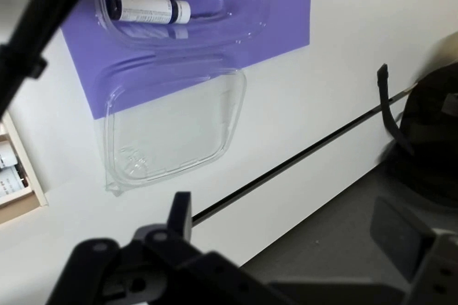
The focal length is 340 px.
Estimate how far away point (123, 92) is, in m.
0.35
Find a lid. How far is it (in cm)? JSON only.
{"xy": [168, 135], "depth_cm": 40.5}
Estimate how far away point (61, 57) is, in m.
0.30
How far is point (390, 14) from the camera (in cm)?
59.3
